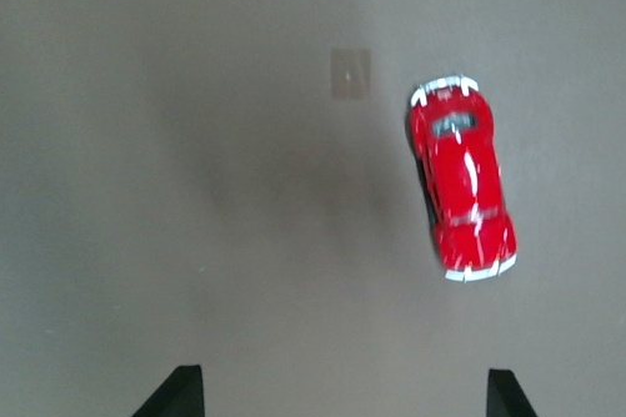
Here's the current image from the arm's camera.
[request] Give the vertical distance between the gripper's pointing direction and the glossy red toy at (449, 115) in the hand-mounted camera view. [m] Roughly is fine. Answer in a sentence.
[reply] The glossy red toy is 0.10 m up.
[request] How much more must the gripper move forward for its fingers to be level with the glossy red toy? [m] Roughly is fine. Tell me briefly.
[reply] 0.11 m more.
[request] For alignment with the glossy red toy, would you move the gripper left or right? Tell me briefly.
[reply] Right, that's it.
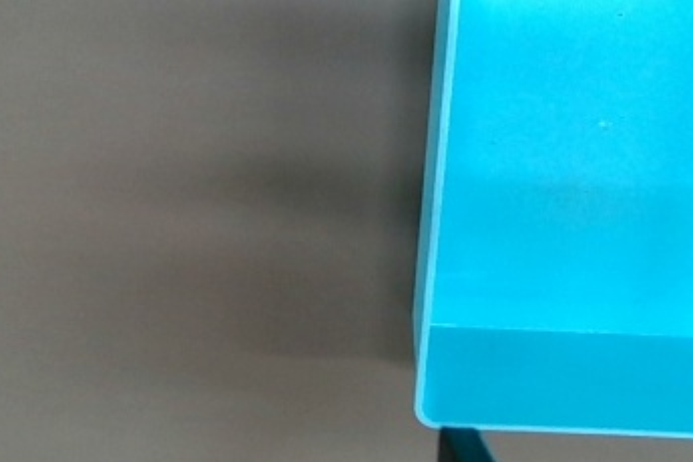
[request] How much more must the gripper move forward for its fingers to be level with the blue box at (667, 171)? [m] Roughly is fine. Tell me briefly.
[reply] 0.34 m more.
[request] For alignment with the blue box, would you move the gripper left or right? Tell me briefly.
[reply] Right, that's it.
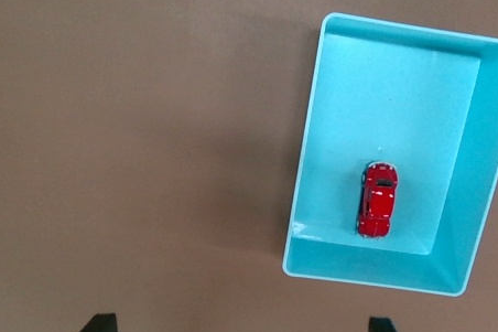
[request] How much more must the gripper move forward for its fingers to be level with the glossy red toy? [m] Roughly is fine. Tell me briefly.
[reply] 0.42 m more.
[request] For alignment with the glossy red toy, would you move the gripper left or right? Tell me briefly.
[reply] Right, that's it.
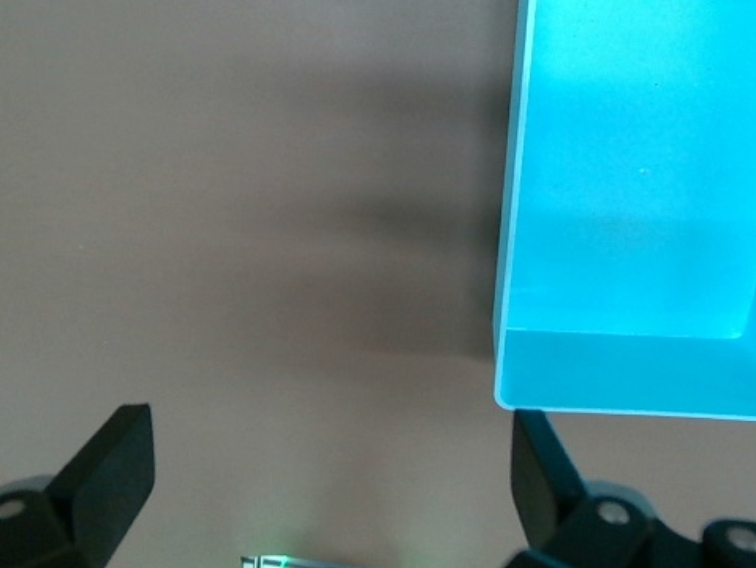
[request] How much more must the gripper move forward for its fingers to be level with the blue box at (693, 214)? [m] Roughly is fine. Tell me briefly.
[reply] 0.34 m more.
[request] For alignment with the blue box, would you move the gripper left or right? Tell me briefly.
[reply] Right, that's it.
